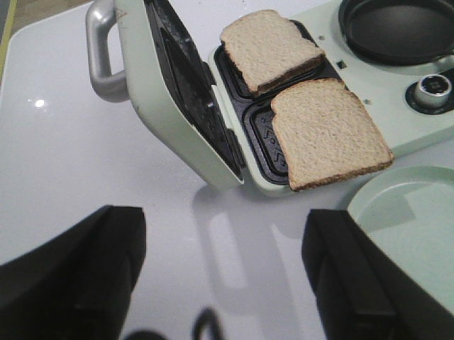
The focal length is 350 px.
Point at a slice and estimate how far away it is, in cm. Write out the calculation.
Position in the image: (330, 138)
Endpoints: (280, 143), (370, 117)
Apparent size = sqrt((370 - 280)^2 + (143 - 117)^2) = 94 px
Actual size ≈ 10.1 cm
Depth = focal length * actual size / apparent size = 350 * 10.1 / 94 = 37.6 cm
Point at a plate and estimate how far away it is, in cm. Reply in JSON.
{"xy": [402, 208], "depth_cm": 39.2}
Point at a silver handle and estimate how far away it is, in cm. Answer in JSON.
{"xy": [109, 86], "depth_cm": 28.4}
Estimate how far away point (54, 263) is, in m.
0.08
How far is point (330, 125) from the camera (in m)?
0.39
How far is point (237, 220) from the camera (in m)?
0.44
